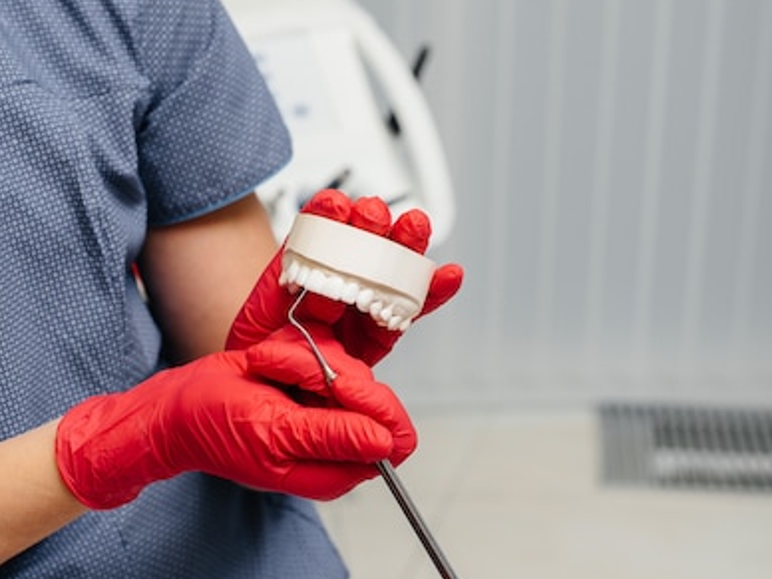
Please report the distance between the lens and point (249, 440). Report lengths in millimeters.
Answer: Around 933 mm.
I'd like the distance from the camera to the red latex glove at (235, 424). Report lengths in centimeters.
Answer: Somewhere near 93.5 cm.
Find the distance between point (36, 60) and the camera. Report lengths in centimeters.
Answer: Point (36, 60) sits about 105.6 cm away.
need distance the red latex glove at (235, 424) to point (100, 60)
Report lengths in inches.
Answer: It's about 9.2 in.
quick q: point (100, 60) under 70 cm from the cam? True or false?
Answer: False.
